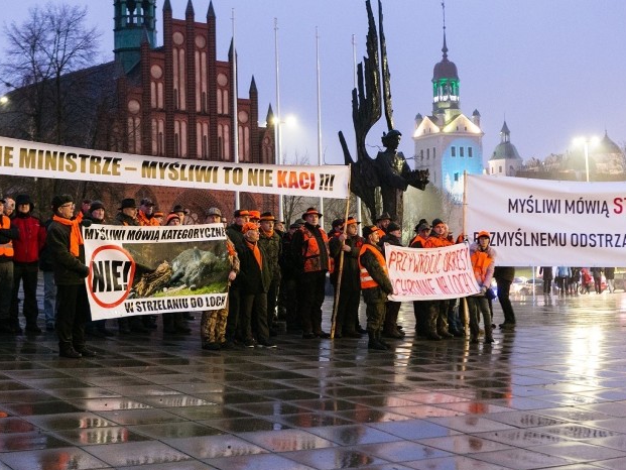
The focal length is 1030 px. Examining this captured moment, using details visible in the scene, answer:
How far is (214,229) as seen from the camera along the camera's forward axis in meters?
12.8

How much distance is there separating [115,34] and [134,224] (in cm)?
6551

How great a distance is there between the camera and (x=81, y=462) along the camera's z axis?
251 inches

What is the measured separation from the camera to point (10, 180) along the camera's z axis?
138ft

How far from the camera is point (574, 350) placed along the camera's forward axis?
1330 centimetres

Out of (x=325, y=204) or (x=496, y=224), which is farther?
(x=325, y=204)

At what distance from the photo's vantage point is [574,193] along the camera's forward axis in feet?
51.1

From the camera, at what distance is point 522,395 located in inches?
371

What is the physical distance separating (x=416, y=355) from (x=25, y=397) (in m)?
5.41

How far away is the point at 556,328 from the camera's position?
669 inches

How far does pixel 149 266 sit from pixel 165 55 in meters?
61.6

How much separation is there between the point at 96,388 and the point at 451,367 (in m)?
4.11

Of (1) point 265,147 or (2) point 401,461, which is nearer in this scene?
(2) point 401,461

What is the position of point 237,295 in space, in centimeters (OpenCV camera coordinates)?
(-95, 75, 1290)

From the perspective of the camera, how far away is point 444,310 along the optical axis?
15127 mm

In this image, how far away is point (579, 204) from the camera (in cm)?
1556

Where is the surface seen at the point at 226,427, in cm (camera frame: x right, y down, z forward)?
(-64, 142, 762)

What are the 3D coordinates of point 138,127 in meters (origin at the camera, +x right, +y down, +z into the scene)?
(-11.76, -7.24, 69.51)

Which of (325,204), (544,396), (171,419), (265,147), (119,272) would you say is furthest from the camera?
(265,147)

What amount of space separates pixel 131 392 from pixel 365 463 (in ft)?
10.3

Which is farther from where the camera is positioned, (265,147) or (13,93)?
(265,147)

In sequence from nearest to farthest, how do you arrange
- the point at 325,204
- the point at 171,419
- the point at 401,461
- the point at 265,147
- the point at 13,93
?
the point at 401,461 → the point at 171,419 → the point at 13,93 → the point at 325,204 → the point at 265,147

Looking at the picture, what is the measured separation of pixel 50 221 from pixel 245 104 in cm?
6259
